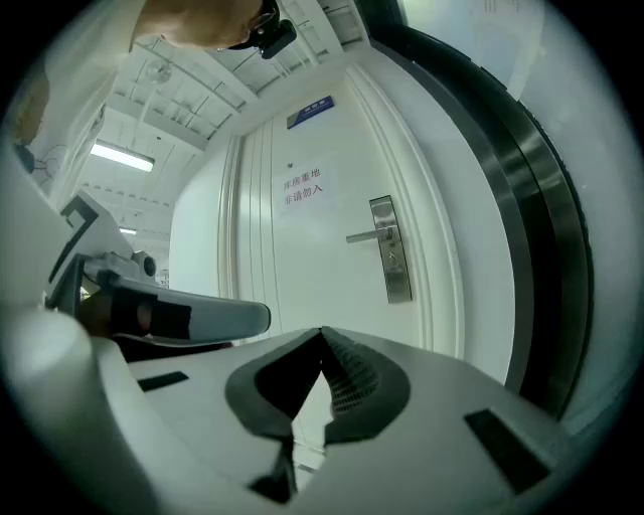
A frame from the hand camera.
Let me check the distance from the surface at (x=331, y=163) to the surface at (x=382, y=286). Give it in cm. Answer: Roughly 50.4 cm.
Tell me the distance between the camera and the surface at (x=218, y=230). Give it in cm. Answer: Roughly 77.4 cm.
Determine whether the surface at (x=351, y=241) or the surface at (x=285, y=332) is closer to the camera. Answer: The surface at (x=351, y=241).
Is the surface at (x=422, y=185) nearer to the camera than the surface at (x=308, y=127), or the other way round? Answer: The surface at (x=422, y=185).
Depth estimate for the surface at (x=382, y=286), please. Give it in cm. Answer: Roughly 43.8 cm.
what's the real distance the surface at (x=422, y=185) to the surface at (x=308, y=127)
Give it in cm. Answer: Roughly 64.2 cm.
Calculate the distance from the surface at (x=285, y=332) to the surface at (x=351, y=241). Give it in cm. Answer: Roughly 45.1 cm.
